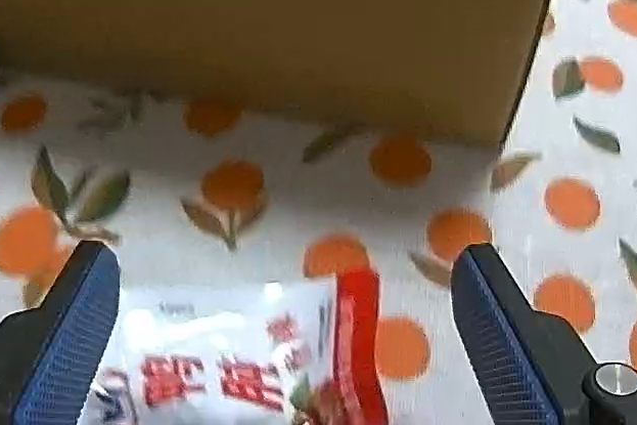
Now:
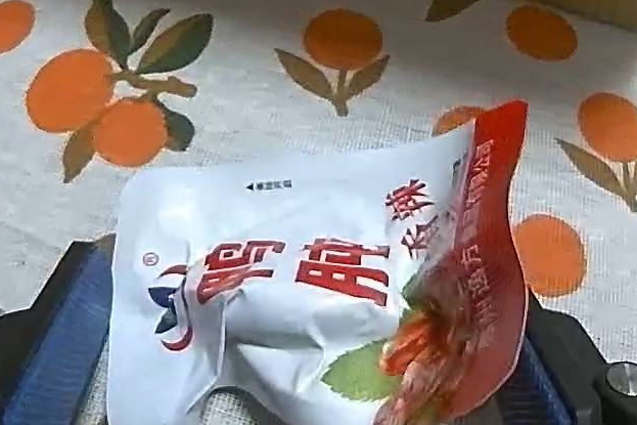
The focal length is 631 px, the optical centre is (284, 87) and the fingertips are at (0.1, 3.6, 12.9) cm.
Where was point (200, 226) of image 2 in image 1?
[126, 345]
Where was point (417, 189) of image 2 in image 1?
[291, 323]
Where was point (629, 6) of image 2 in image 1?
[475, 130]
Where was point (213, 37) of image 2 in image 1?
[131, 190]
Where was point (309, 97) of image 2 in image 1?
[207, 238]
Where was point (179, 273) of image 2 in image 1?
[119, 377]
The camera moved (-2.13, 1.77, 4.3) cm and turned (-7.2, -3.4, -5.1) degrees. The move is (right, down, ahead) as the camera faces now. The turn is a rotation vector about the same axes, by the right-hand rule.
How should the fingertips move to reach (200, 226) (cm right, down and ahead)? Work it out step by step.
Same point in image 1: (126, 345)
Lens distortion: too large to triangulate
Depth by eye: about 12.2 cm
Right of the camera = (x - centre x) * depth / focal length = (200 - 284) * 12.2 / 631 = -1.6 cm
Down from the camera = (y - centre y) * depth / focal length = (226 - 87) * 12.2 / 631 = 2.7 cm
From the fingertips = (right, down, depth) - fingertips = (-1.6, 2.7, 12.2) - (0.1, 3.6, 12.9) = (-1.7, -0.9, -0.7) cm
Between the fingers? maybe
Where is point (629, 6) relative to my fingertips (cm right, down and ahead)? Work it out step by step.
Same point in image 1: (475, 130)
Lens distortion: too large to triangulate
Depth by eye: about 15.8 cm
Right of the camera: about 9.7 cm
Down from the camera: about -2.3 cm
From the fingertips = (right, down, depth) - fingertips = (9.7, -2.3, 15.8) - (0.1, 3.6, 12.9) = (9.6, -5.9, 2.9) cm
Between the fingers? no
